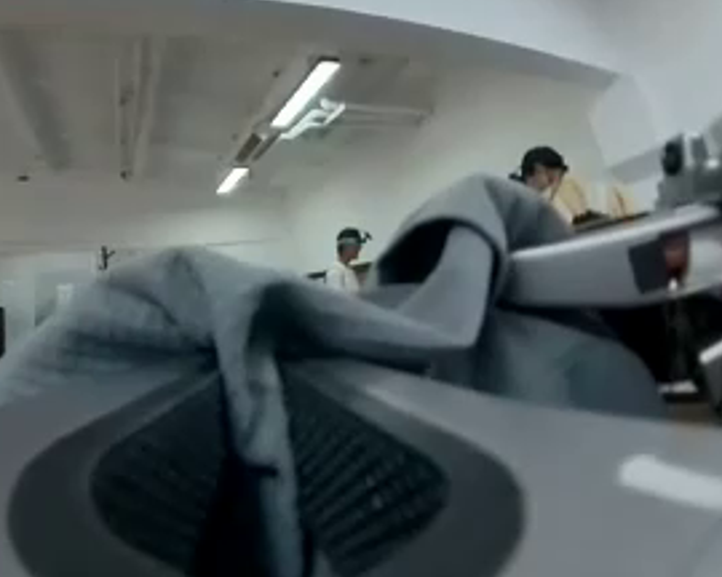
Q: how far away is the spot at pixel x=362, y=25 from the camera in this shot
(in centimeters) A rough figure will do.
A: The spot at pixel x=362, y=25 sits 136 cm from the camera.
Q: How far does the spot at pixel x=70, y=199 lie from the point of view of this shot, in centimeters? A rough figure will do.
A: From where the picture was taken, the spot at pixel x=70, y=199 is about 562 cm away.
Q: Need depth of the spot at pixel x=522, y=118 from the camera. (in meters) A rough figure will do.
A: The distance between the lens and the spot at pixel x=522, y=118 is 3.65 m.
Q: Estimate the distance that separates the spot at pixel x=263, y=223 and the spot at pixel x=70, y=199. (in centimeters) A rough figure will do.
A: Going straight from the spot at pixel x=263, y=223 to the spot at pixel x=70, y=199 covers 357 cm.
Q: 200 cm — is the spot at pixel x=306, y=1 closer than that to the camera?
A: Yes
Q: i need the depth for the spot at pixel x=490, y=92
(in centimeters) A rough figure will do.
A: The camera is separated from the spot at pixel x=490, y=92 by 383 cm.
